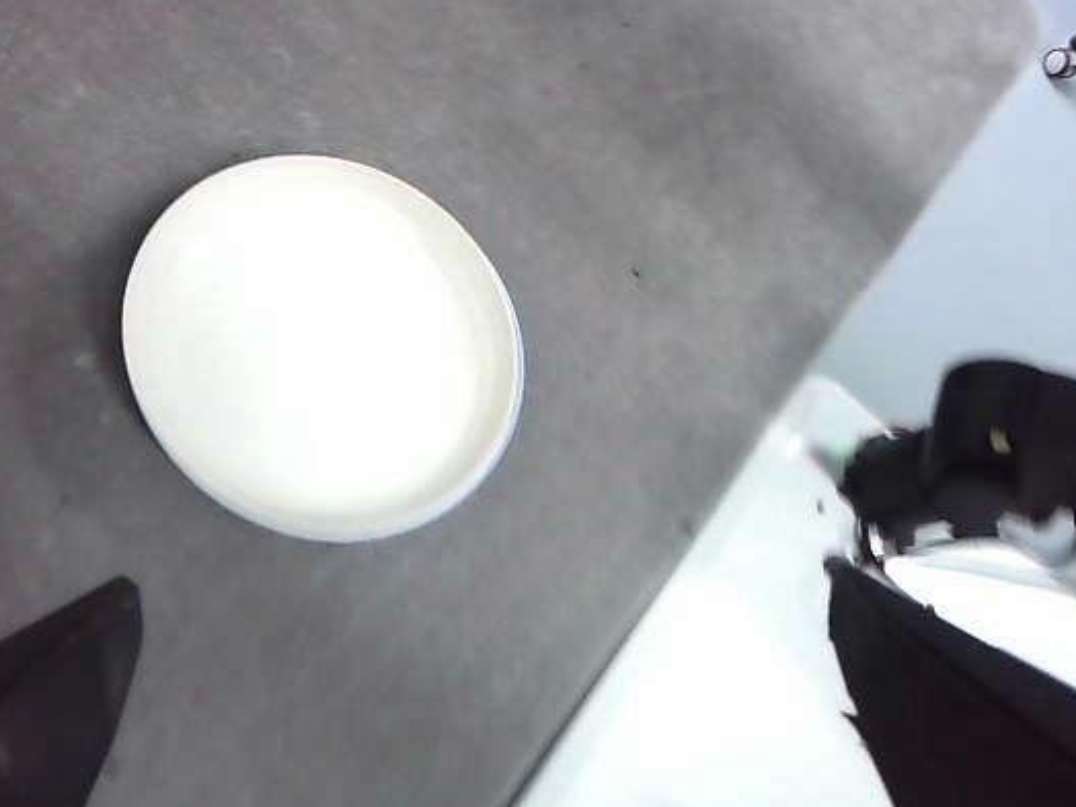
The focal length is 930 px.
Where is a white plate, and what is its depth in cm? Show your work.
Location: (321, 331)
Edge pixels: (175, 202), (467, 494)
Size in the image = √((467 - 175)² + (494 - 202)²) = 413 px
True size ≈ 20.7 cm
Distance = focal length · true size / size in the image = 930 · 20.7 / 413 = 46.6 cm
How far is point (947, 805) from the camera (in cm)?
9.6
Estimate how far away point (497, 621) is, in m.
0.489
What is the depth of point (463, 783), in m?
0.457
